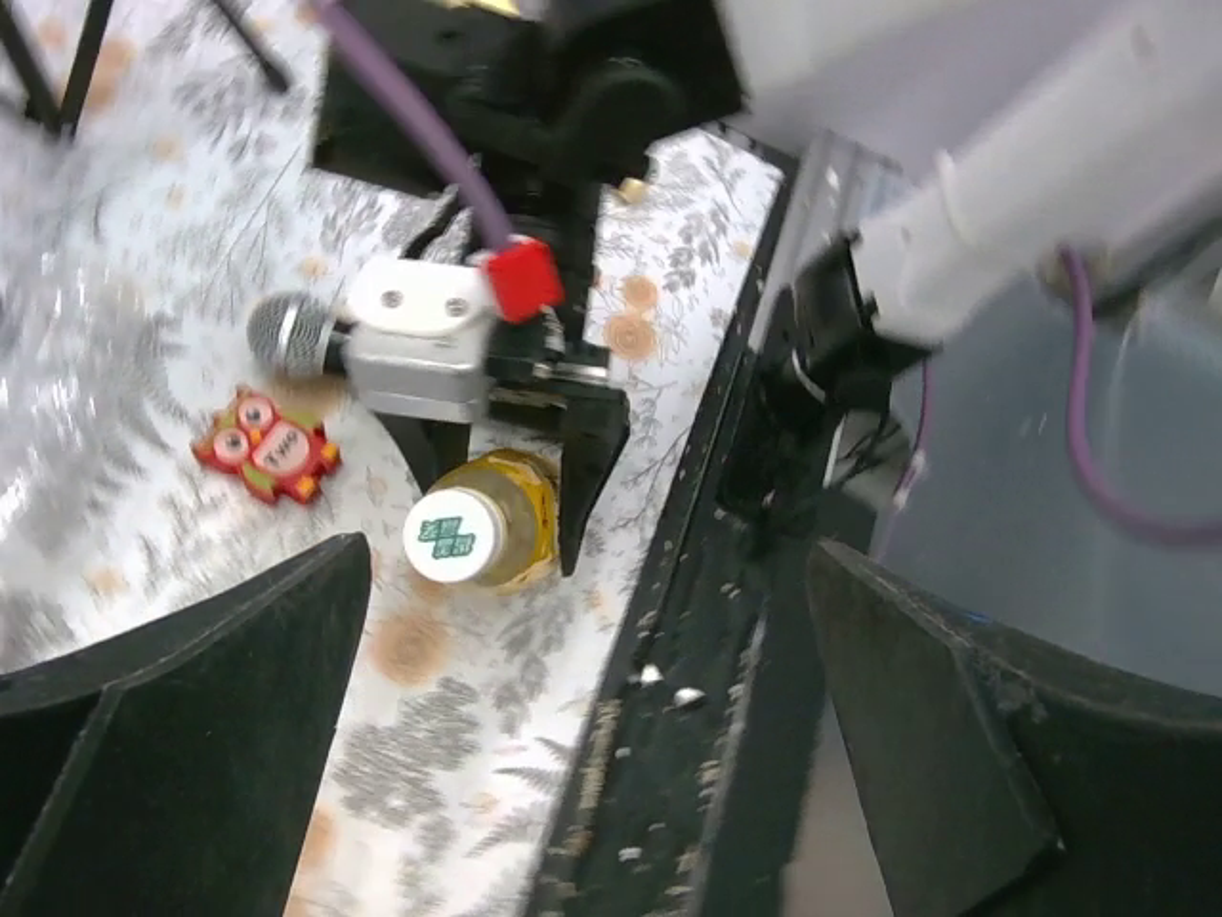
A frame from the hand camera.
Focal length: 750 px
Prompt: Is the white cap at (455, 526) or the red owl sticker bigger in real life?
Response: the red owl sticker

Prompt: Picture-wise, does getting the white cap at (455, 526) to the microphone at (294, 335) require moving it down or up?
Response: up

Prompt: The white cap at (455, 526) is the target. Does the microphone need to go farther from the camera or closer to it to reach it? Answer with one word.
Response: closer

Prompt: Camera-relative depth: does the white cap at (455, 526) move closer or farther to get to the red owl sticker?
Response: farther

